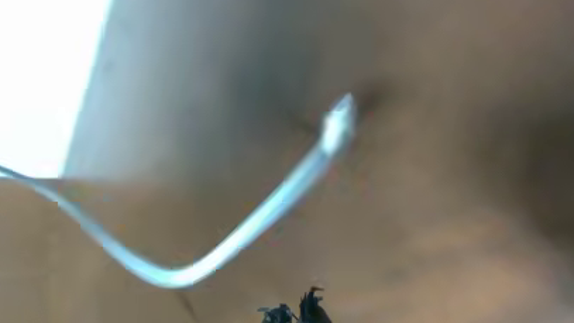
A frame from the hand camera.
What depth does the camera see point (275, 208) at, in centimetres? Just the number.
25.1

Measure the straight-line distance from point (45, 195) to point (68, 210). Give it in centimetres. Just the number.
19.2

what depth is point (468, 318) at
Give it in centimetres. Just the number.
14.9

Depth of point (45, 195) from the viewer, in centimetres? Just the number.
100.2

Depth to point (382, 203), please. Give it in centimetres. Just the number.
18.6

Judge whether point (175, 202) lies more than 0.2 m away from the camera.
yes

